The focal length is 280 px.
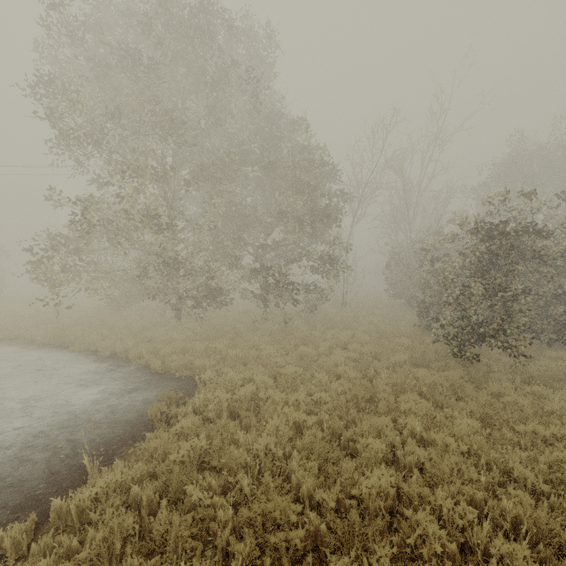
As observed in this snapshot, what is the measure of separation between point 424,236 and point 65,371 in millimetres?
22549

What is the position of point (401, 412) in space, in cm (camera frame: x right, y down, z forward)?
(297, 323, 706)

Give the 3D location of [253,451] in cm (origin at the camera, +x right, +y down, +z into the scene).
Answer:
(-57, 323, 542)

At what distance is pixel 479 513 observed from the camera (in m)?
4.19

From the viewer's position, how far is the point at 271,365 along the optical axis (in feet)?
30.5

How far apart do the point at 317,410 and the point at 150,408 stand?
150 inches

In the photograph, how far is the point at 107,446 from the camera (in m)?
5.77

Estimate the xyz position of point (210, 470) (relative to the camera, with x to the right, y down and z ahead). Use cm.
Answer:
(-130, 338, 509)

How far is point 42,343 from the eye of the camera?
40.7ft

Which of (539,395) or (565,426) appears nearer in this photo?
(565,426)

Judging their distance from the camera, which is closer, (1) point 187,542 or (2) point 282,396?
(1) point 187,542

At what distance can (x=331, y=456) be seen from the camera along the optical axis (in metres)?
5.10

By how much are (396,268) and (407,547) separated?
18099mm

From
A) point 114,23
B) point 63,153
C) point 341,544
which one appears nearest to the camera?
point 341,544

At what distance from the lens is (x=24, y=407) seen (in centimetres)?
747

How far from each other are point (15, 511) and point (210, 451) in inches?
113

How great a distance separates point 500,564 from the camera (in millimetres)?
3186

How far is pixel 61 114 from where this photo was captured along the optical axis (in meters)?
9.31

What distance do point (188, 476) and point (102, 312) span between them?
57.4ft

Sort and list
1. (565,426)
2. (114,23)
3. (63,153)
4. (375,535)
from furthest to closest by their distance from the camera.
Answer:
(114,23) → (63,153) → (565,426) → (375,535)

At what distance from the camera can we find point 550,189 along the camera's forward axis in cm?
1962

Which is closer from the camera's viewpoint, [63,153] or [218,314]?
[63,153]

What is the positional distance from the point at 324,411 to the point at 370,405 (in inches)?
49.8
